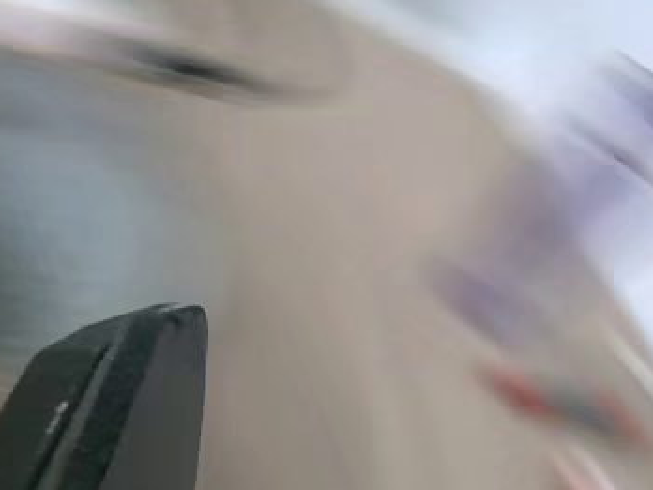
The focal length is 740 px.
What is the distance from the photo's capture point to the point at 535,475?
16.17 inches

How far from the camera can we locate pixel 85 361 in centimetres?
7.4

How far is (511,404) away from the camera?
44.8 centimetres

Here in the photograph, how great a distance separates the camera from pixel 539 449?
0.43 m

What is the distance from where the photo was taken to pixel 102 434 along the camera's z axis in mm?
65

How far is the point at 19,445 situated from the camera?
0.06 meters

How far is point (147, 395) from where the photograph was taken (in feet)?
0.24

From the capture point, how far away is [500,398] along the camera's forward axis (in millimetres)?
446

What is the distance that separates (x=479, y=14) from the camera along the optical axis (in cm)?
89.7
